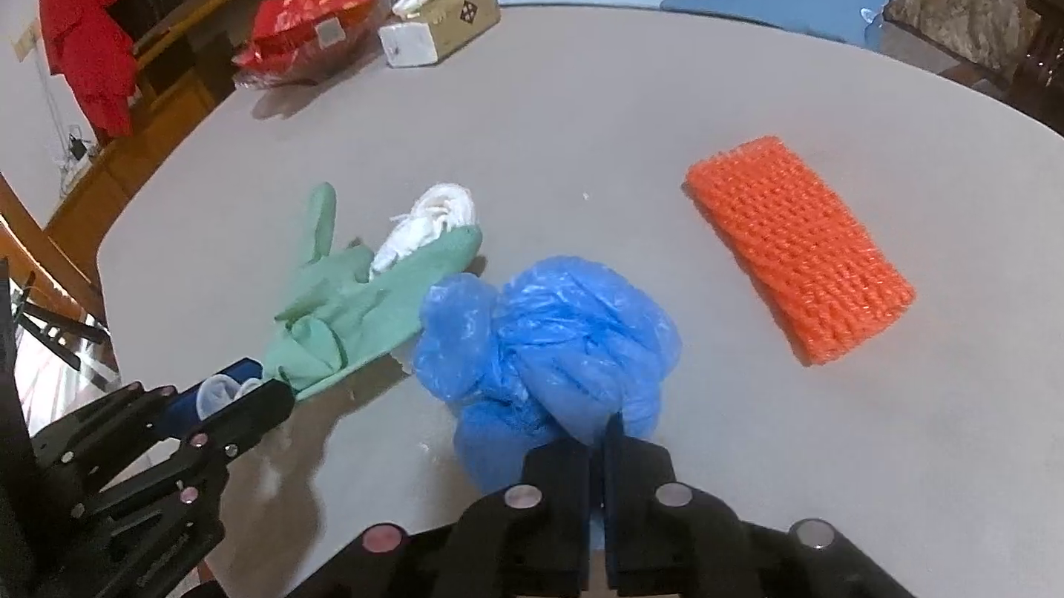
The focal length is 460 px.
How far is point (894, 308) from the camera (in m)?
0.179
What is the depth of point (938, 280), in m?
0.197
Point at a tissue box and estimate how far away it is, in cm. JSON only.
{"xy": [435, 30], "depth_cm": 39.5}
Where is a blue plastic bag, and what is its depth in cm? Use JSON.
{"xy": [542, 358], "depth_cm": 12.3}
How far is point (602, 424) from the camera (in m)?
0.113
